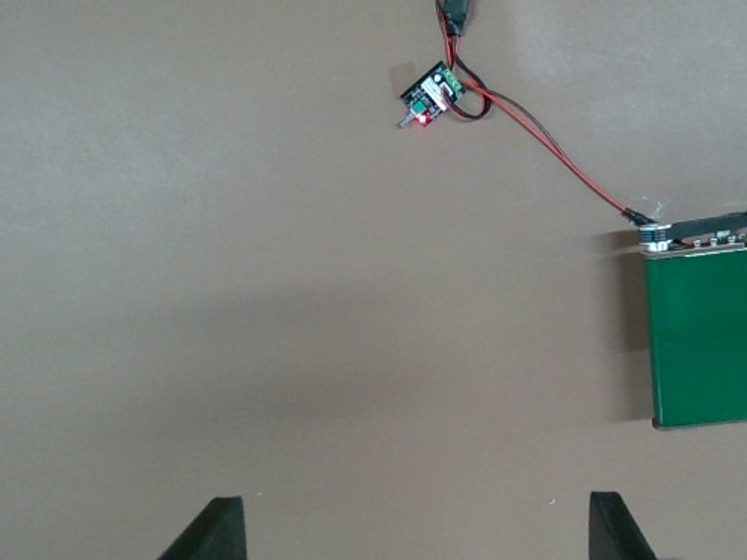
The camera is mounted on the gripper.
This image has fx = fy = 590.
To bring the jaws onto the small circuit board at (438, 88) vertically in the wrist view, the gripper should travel 20.6 cm up.
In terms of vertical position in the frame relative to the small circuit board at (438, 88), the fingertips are further down.
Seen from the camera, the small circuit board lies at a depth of 51.2 cm.
